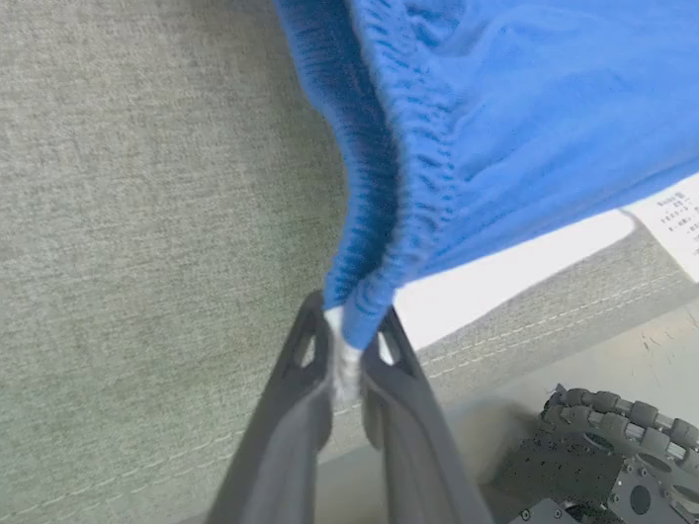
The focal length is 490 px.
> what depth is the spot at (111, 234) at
12.1 centimetres
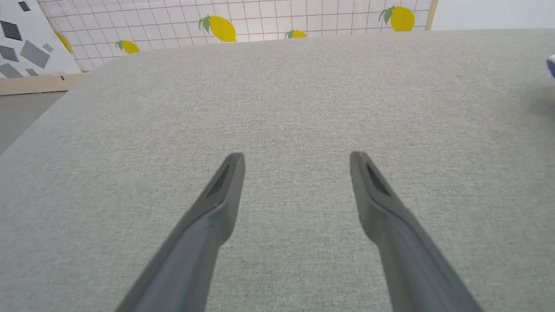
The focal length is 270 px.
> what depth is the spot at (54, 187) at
23.6 centimetres
